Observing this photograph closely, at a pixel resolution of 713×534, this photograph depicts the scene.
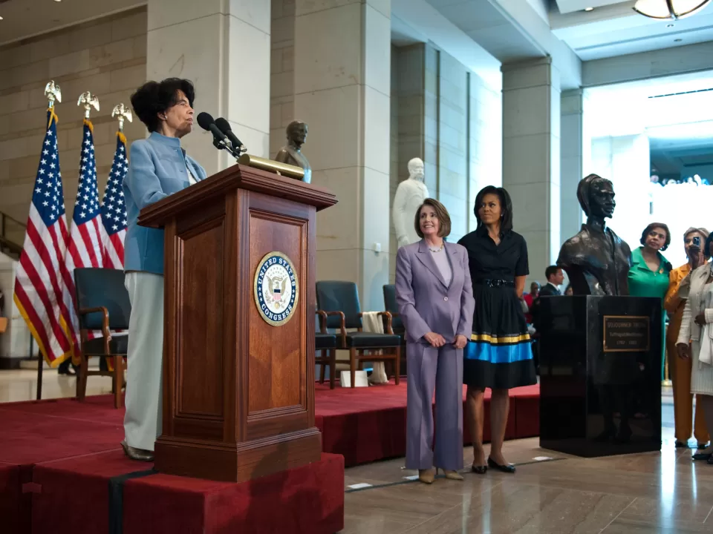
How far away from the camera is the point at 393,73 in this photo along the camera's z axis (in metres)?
13.1

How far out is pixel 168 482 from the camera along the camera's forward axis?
2270mm

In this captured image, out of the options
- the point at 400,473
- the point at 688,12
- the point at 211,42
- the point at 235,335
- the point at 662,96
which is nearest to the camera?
the point at 235,335

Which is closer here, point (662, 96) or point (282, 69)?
point (282, 69)

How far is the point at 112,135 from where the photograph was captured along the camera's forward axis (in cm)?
1136

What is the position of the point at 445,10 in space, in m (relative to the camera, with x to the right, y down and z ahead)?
(1.27, -3.70, 10.84)

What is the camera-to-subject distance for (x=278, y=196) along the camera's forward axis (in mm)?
2463

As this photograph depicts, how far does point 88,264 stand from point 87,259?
0.05m

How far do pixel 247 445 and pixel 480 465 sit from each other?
2.02 m

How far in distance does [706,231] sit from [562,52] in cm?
823

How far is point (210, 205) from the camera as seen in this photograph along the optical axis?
2.39 meters

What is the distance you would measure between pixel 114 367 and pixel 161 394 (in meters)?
2.24

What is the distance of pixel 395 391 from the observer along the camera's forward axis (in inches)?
229

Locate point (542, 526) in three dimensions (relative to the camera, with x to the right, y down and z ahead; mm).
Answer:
(724, 1010, 2936)

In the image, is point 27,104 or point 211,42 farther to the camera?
point 27,104

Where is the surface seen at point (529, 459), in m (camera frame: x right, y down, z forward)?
(1.03, 1.14, 4.46)

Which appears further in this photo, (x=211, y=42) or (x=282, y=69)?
(x=282, y=69)

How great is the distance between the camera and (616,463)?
14.4ft

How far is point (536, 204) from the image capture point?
488 inches

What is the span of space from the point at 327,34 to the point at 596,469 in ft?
19.6

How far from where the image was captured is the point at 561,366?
4.68 m

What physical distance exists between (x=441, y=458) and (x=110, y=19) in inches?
393

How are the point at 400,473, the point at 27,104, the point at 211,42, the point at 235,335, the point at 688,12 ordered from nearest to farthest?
1. the point at 235,335
2. the point at 400,473
3. the point at 211,42
4. the point at 688,12
5. the point at 27,104
